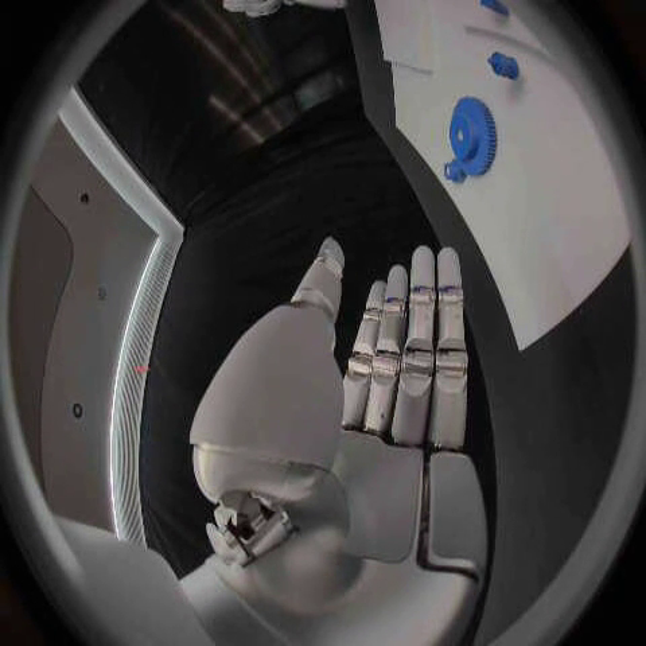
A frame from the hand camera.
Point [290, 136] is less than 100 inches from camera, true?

Yes.

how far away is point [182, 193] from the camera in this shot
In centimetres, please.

Roughly 116.1 centimetres from the viewpoint.

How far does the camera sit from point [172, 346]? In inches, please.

The depth is 36.9 inches.

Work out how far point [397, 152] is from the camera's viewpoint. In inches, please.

It's roughly 12.0 inches from the lens.

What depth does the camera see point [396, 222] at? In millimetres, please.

Close to 749 millimetres.

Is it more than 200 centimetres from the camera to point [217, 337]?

No.

